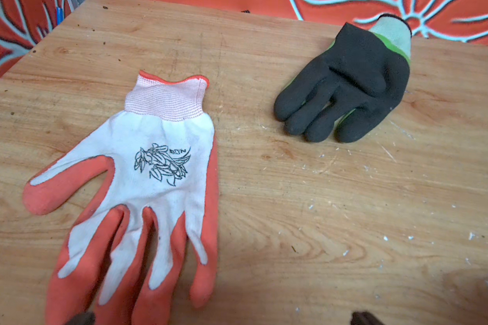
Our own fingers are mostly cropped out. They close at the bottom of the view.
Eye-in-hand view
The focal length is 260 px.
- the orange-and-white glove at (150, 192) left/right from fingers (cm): left 4.7
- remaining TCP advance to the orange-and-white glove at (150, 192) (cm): 9.2
